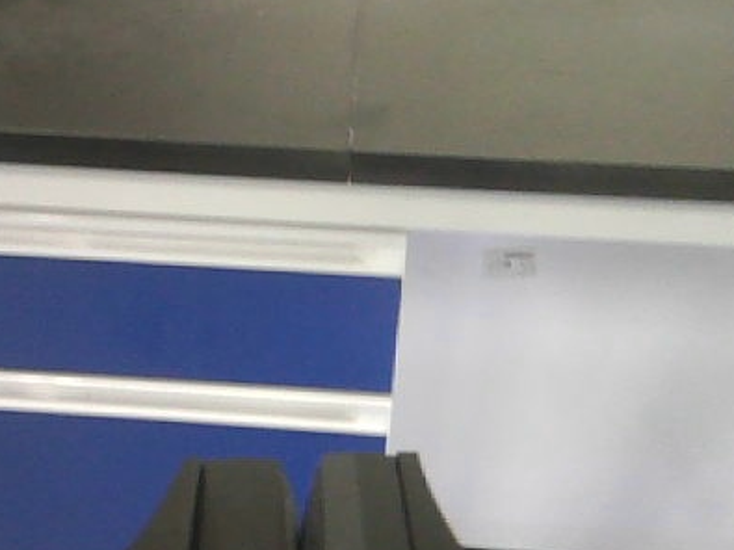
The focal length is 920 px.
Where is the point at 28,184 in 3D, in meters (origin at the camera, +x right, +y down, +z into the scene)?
(-0.230, -0.061, 0.613)

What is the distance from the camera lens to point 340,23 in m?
0.826

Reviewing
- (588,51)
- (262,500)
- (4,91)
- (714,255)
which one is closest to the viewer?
(262,500)

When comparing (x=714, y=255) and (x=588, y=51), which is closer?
(x=588, y=51)

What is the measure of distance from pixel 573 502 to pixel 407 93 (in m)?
0.706

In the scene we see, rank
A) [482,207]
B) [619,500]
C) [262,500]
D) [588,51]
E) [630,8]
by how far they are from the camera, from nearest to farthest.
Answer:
[262,500]
[482,207]
[588,51]
[630,8]
[619,500]

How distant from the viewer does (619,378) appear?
3.611 ft

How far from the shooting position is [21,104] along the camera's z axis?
632mm

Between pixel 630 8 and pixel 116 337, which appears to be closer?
pixel 116 337

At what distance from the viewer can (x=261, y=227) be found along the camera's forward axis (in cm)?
64.0

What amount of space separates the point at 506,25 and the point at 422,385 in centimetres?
45.7

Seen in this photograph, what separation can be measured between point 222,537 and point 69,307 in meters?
0.618

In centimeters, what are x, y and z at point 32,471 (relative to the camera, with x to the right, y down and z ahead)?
(-28.4, 16.7, 76.2)

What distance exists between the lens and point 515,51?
0.785m

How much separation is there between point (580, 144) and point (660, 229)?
0.076 metres

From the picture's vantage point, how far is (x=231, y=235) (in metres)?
0.644

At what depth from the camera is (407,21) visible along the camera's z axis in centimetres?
84.0

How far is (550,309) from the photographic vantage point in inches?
41.73

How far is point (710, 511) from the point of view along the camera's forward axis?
1.193 meters

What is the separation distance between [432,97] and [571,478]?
0.662 m

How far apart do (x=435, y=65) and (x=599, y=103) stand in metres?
0.131

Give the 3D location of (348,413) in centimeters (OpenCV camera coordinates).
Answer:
(-1.5, 10.9, 72.1)

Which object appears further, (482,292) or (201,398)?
(482,292)
